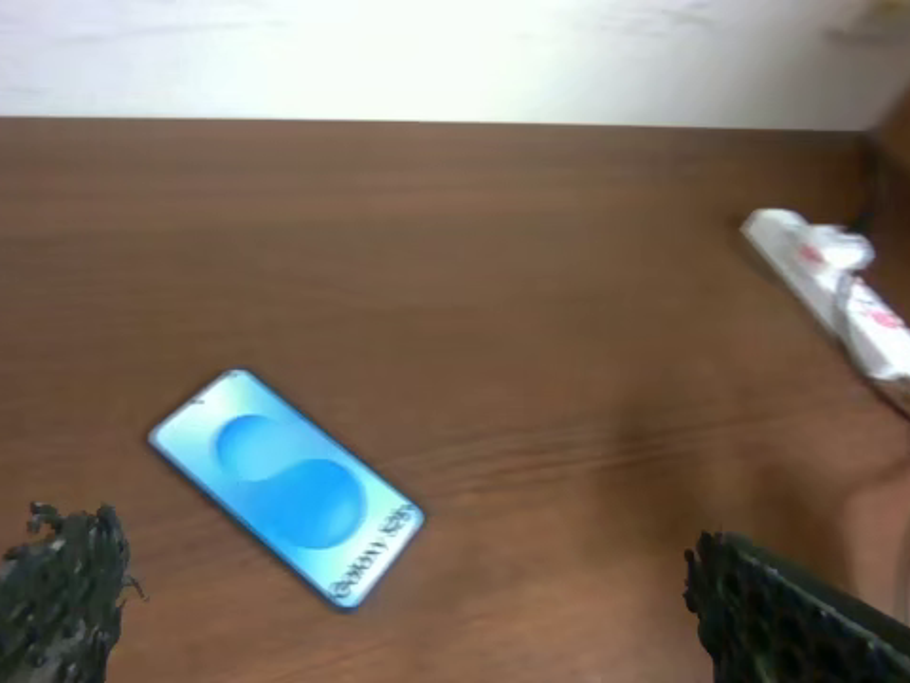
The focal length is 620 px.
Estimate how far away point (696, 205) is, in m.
0.68
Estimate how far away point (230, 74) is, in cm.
55.5
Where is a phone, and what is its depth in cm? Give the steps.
Location: (336, 522)
Endpoints: (187, 403), (389, 567)
Span in the image = √((389 - 187)² + (567 - 403)²) = 260 px
True span ≈ 15.9 cm
Distance = focal length · true span / span in the image = 620 · 15.9 / 260 = 37.9 cm
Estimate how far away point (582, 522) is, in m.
0.40
